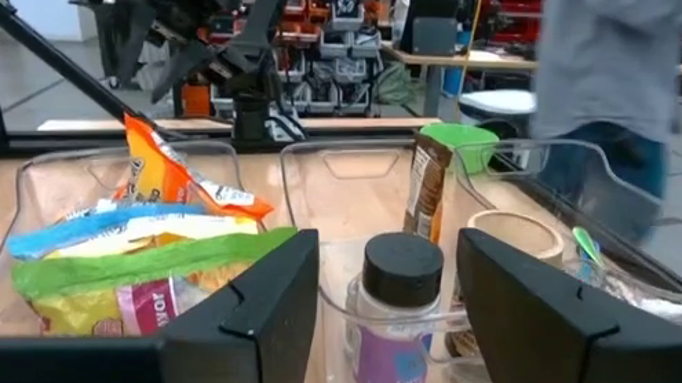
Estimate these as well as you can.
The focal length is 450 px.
Is nudging the orange snack packet near 166,182 to the left in the camera frame the way to close the gap between it and the gripper? no
Sliding a ruler held flat across the picture from its top edge downward, which of the orange snack packet near 166,182 or the black cap near 404,258 does the ruler reach first? the orange snack packet
To widen the gap between the black cap near 404,258 and the orange snack packet near 166,182, which way in the picture should the black cap near 404,258 be slid, left or right? right
Scrolling through this picture from its upper end, which of the black cap near 404,258 or the orange snack packet near 166,182 do you come across first? the orange snack packet
